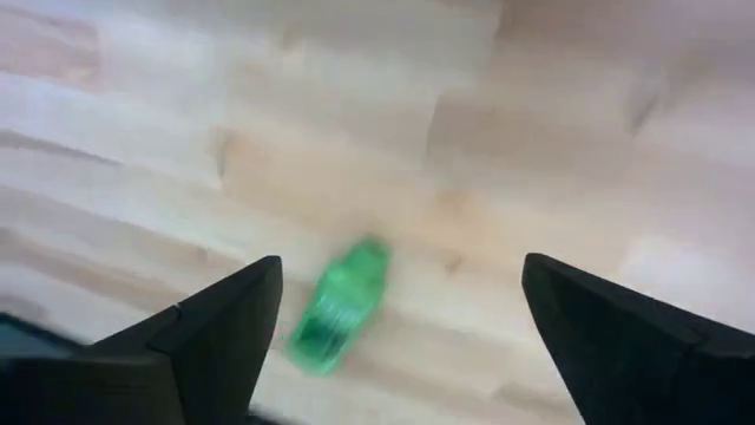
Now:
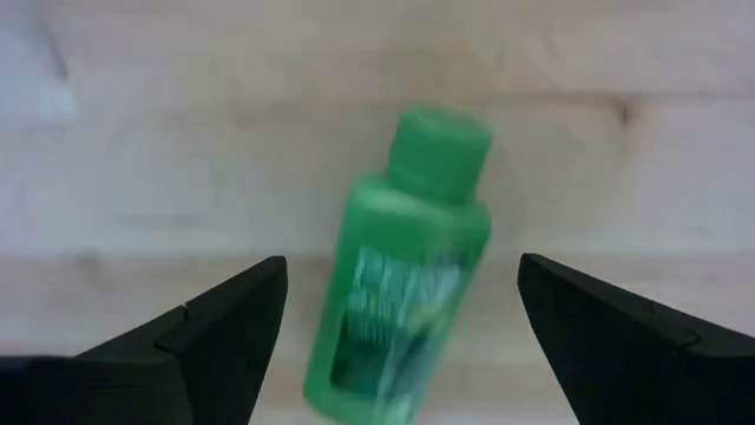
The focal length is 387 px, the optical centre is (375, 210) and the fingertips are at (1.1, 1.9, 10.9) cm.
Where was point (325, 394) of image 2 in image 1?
[297, 352]
